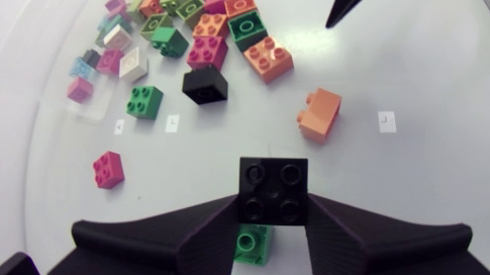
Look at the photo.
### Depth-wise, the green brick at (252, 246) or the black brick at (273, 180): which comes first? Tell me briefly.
That's the black brick.

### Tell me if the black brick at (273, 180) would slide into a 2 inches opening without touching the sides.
yes

